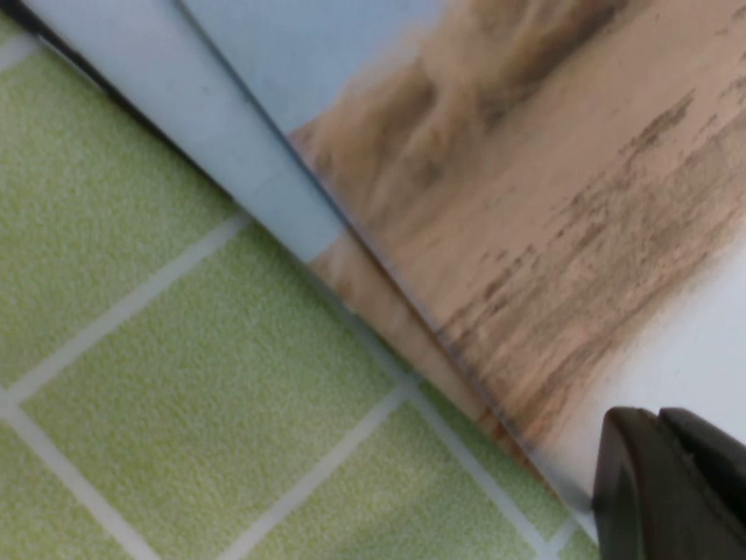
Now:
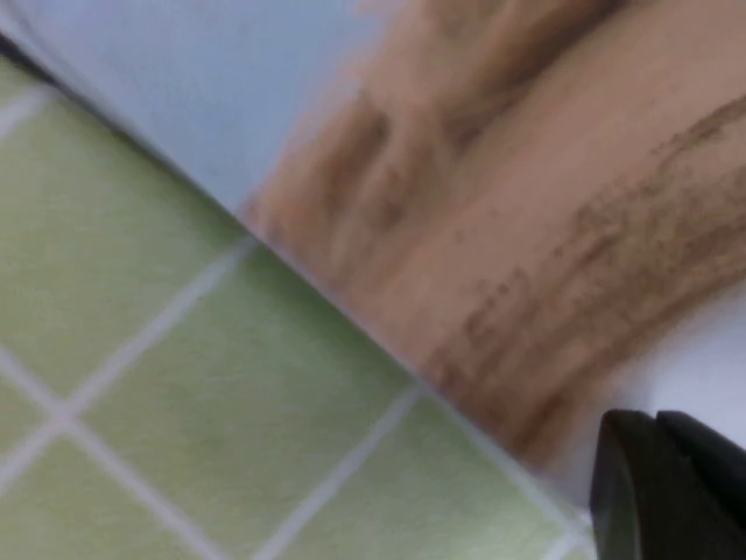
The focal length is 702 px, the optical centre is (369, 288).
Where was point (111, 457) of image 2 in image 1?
[55, 453]
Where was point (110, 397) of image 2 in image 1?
[57, 384]
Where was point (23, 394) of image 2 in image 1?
out of view
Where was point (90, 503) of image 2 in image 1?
[29, 503]
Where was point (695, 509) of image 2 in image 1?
on the gripper
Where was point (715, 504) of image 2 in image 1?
on the gripper
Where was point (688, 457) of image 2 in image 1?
on the gripper
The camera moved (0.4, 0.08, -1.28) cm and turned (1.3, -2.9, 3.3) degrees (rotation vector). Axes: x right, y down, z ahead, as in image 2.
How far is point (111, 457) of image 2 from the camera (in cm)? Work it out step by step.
Same point in image 1: (55, 453)
Lens distortion: small
Without the rotation = (55, 453) rotated by (-1.3, 2.9, -3.3) degrees = (105, 483)
Disparity in y = 483 - 457 = 26 px
Pixels from centre = 483 - 288 = 195 px
Depth = (focal length * move down - pixels from centre * move ahead) / disparity = (702 * 0.08 - 195 * (-1.28)) / 26 = (56.16 - (-249.6)) / 26 = 305.76 / 26 = 11.8 cm
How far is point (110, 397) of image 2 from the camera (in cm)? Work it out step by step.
Same point in image 1: (57, 384)
Lens distortion: small
Without the rotation = (57, 384) rotated by (-1.3, 2.9, -3.3) degrees = (104, 415)
Disparity in y = 415 - 397 = 18 px
Pixels from centre = 415 - 288 = 127 px
Depth = (focal length * move down - pixels from centre * move ahead) / disparity = (702 * 0.08 - 127 * (-1.28)) / 18 = (56.16 - (-162.56)) / 18 = 218.72 / 18 = 12.2 cm
